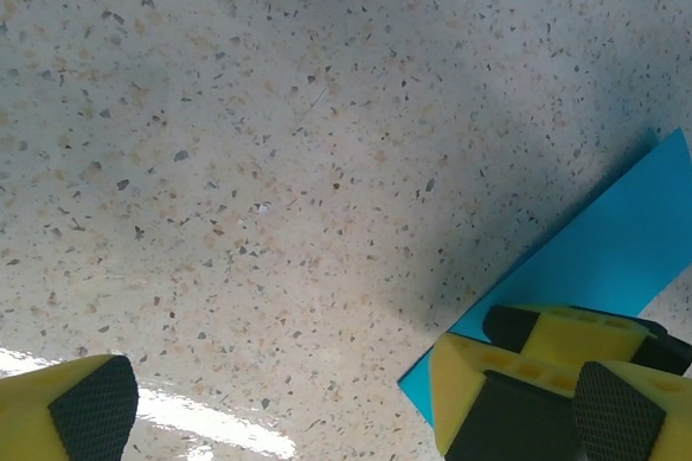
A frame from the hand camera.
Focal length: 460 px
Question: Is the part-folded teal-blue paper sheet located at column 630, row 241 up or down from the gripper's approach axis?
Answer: down

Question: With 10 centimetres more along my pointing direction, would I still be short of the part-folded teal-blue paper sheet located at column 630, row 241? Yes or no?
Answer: yes

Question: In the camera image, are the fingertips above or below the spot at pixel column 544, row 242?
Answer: below

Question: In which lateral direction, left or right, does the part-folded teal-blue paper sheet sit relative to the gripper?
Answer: right

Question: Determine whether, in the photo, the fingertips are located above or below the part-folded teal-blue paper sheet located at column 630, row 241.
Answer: below

